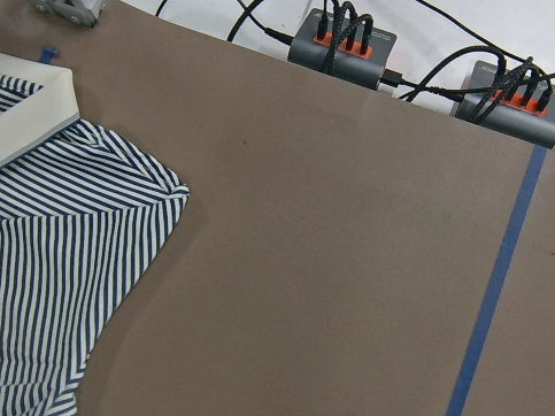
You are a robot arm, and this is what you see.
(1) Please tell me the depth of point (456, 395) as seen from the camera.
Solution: 36.1 centimeters
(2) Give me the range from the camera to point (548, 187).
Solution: 39.2 centimeters
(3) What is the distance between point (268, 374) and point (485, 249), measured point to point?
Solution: 18.2 centimeters
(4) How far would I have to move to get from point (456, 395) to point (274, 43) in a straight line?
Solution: 38.0 centimeters
